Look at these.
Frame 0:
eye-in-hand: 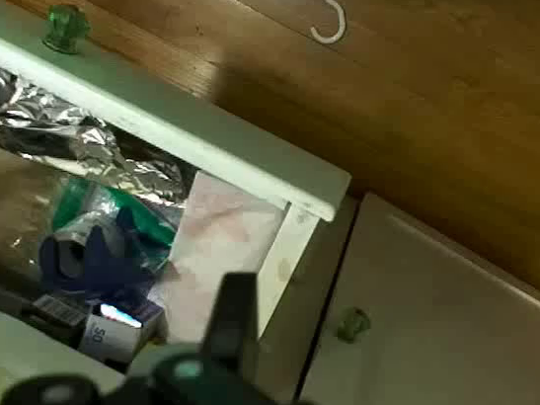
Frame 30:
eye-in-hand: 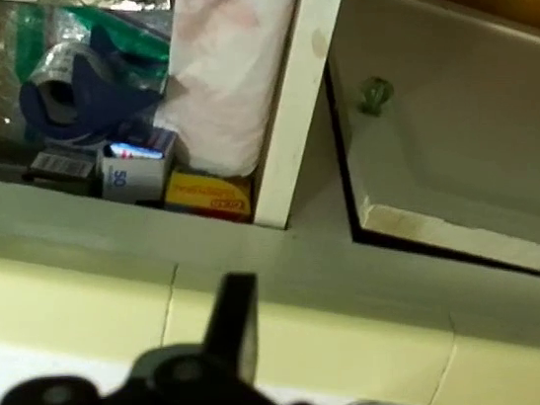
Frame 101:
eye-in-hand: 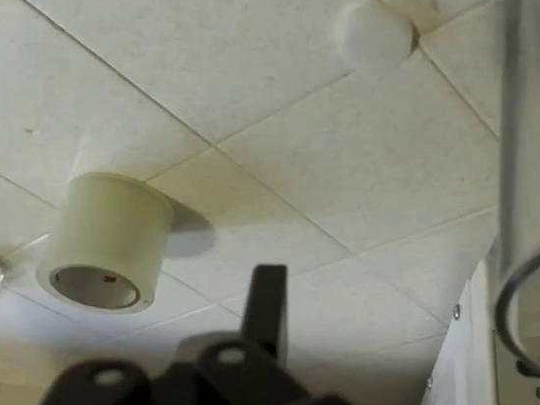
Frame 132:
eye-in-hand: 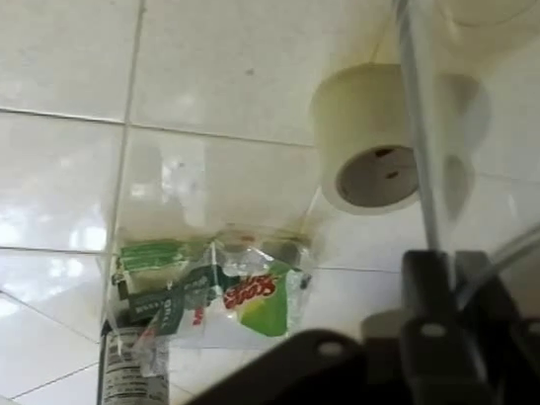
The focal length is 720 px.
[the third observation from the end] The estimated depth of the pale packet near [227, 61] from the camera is 18 inches.
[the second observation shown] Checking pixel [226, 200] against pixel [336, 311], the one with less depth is pixel [336, 311].
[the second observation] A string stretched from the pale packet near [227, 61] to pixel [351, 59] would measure 12 inches.
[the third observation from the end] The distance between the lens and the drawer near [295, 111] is 17 inches.
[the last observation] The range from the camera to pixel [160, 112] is 14 inches.
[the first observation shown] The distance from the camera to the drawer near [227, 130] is 21 inches.
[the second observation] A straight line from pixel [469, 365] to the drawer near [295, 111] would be 7 inches long.
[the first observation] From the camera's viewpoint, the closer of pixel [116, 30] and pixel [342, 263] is pixel [342, 263].
